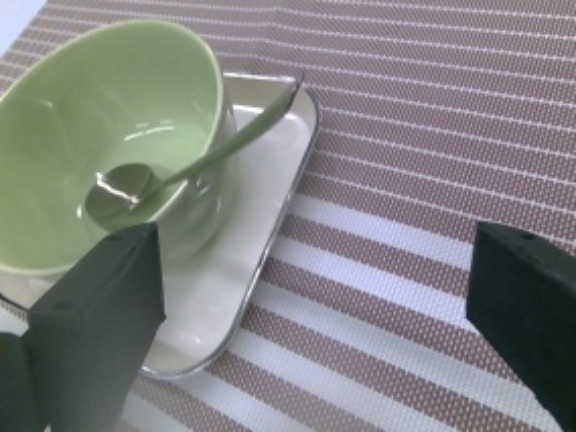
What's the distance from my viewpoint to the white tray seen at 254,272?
18.3cm, roughly.
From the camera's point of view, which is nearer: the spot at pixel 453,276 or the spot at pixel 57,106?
The spot at pixel 453,276 is in front.
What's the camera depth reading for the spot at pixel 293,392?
The spot at pixel 293,392 sits about 17.3cm away.
